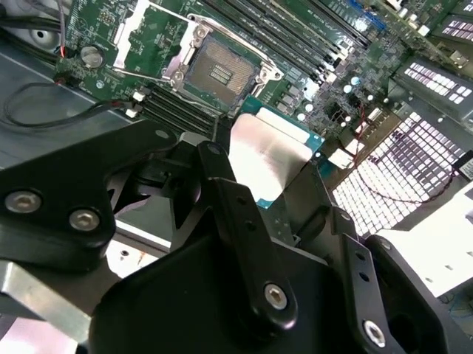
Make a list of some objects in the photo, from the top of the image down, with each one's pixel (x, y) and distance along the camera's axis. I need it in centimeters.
1. black RAM slot: [271, 12], 25.6 cm
2. black cable: [18, 22], 27.9 cm
3. black RAM slot: [358, 37], 26.7 cm
4. black RAM slot: [292, 43], 27.0 cm
5. black cable: [50, 58], 29.7 cm
6. black RAM slot: [293, 60], 27.8 cm
7. green computer motherboard: [186, 64], 28.1 cm
8. metal CPU socket: [215, 70], 28.5 cm
9. black cable: [99, 108], 27.7 cm

